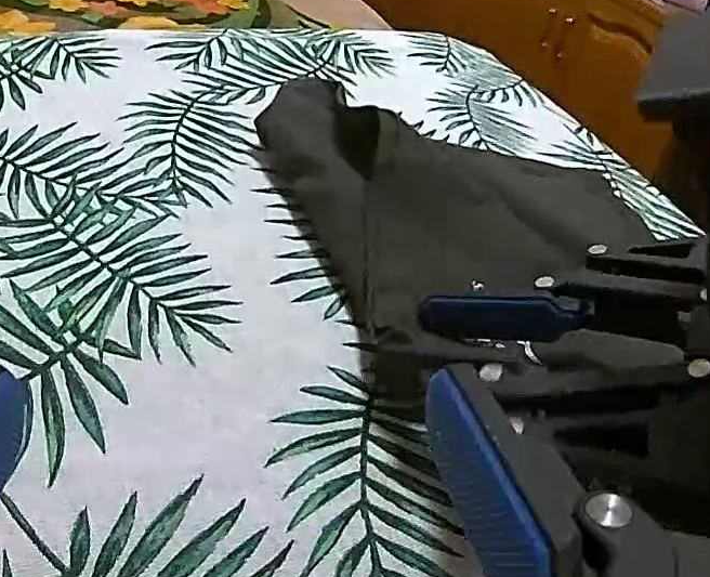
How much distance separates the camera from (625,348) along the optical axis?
7.98 inches

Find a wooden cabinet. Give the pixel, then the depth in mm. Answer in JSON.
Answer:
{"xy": [511, 2], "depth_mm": 1526}

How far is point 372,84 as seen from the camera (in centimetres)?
41.8

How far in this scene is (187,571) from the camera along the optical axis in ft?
0.538

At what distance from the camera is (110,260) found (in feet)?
0.783

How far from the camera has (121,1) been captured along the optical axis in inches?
42.32

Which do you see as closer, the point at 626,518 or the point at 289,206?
the point at 626,518

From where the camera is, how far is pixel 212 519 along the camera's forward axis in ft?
0.582

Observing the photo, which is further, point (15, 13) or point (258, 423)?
point (15, 13)

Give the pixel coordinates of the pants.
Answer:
(457, 197)

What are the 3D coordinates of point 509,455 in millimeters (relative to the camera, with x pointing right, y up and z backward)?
(25, -27, -104)

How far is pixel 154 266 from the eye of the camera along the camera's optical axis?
0.797ft

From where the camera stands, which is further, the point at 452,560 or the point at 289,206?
the point at 289,206

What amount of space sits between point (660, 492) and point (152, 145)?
0.848 feet

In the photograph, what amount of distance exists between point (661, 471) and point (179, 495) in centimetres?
13.0

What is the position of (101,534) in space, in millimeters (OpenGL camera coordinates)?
(-65, -68, -163)

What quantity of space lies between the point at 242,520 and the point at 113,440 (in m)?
0.045

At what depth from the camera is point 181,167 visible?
29.6cm
